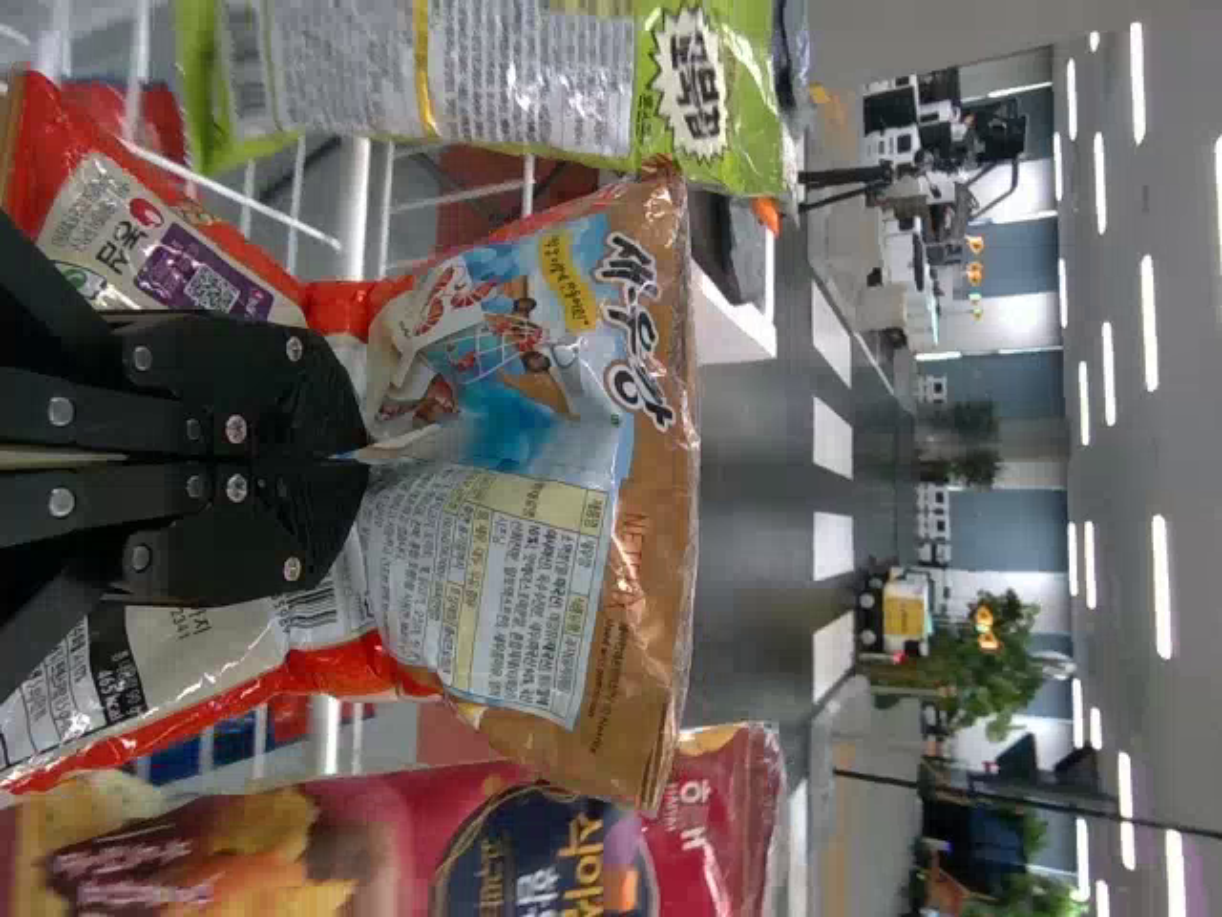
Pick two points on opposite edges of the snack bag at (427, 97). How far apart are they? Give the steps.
Real size ≈ 22.0 cm
Edges: (186, 97), (776, 97)
Apparent size = 776 - 186 = 590 px
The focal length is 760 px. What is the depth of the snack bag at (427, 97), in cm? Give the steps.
Distance = focal length · real size / apparent size = 760 · 22.0 / 590 = 28.3 cm
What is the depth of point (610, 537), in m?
0.14
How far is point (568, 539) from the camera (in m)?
0.14
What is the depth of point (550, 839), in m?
0.23
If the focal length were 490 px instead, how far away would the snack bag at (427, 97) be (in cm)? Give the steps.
Distance = focal length · real size / apparent size = 490 · 22.0 / 590 = 18.3 cm
